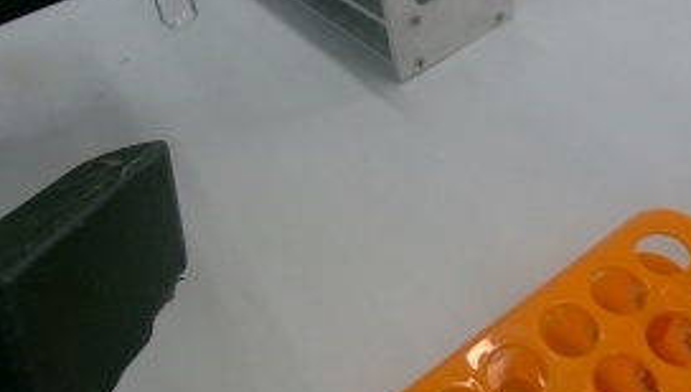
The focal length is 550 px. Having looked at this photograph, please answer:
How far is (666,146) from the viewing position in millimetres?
267

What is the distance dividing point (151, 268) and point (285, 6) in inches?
15.63

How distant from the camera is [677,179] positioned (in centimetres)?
25.3

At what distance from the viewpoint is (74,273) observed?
0.225ft

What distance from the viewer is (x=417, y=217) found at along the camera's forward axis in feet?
0.902

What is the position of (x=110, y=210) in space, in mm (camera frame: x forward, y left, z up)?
(75, 30, -2)

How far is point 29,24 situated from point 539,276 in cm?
48.9

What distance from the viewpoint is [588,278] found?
0.179 metres

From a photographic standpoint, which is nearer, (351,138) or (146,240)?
(146,240)

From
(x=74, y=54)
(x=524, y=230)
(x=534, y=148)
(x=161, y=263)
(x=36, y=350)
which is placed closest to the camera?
(x=36, y=350)

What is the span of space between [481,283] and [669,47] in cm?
20.5

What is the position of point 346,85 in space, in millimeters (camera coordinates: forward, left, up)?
(359, -2, 72)

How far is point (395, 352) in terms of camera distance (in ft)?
0.759

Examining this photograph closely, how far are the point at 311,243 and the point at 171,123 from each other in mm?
149

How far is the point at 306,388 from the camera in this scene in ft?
0.759

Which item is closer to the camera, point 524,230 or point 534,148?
point 524,230

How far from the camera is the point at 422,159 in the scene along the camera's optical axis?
0.986 ft

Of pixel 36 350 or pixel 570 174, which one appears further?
pixel 570 174

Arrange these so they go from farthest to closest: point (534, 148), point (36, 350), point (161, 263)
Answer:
point (534, 148)
point (161, 263)
point (36, 350)

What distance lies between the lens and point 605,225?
246 millimetres

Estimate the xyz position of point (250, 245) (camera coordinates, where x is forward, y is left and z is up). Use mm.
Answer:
(288, 47, -24)

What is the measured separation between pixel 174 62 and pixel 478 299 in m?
0.296

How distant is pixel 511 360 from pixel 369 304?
0.293 ft
